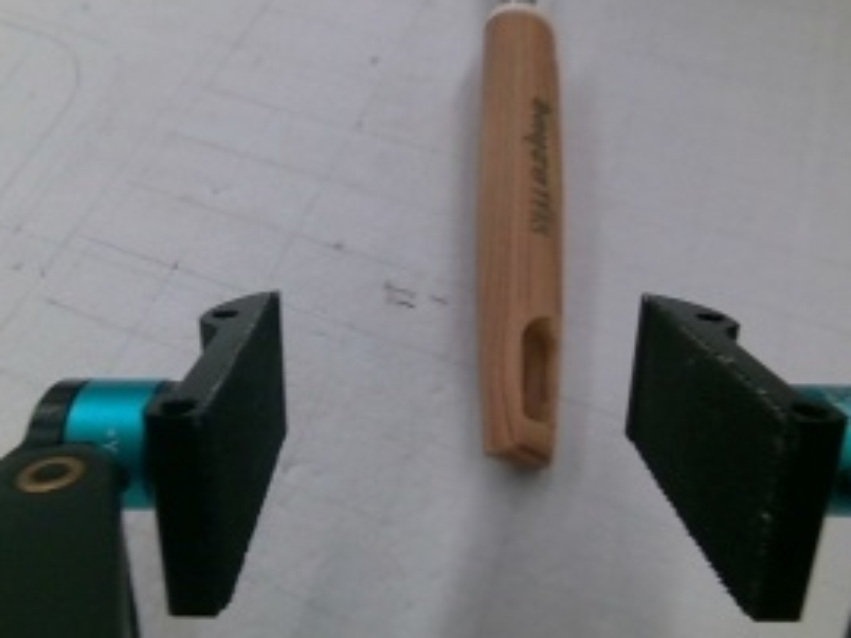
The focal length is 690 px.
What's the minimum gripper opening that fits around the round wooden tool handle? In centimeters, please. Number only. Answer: 1.9
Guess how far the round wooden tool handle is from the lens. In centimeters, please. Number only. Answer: 16.5
